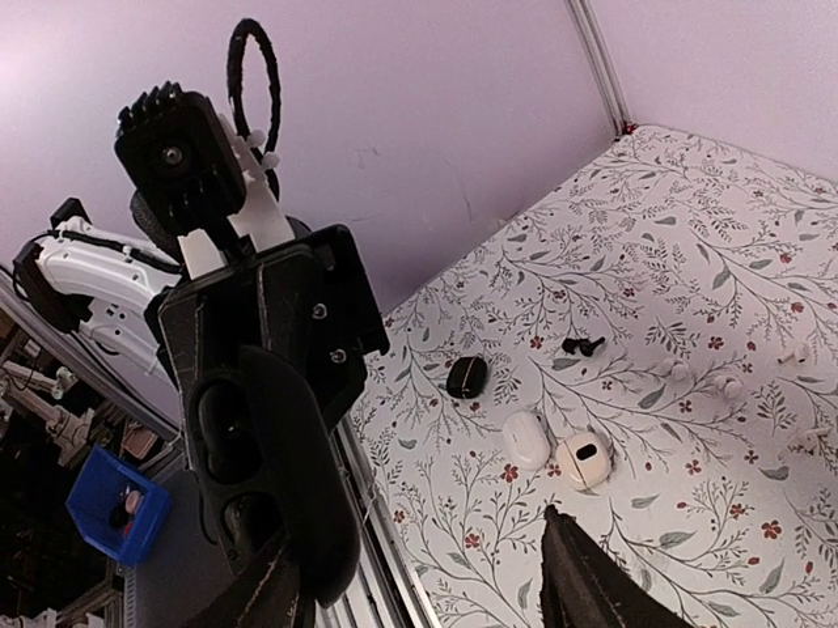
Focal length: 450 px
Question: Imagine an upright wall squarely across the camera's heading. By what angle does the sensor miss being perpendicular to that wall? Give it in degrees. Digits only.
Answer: 53

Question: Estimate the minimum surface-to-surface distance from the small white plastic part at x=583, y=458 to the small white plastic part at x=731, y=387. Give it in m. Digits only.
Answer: 0.122

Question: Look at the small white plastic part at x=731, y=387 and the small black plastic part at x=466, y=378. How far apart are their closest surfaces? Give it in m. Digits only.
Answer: 0.252

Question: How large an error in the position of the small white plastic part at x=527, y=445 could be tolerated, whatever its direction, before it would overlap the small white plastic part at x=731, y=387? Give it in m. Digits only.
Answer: 0.171

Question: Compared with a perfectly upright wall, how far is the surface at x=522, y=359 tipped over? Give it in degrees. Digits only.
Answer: 90

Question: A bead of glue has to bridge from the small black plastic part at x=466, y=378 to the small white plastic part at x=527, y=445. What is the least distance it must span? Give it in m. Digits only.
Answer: 0.071

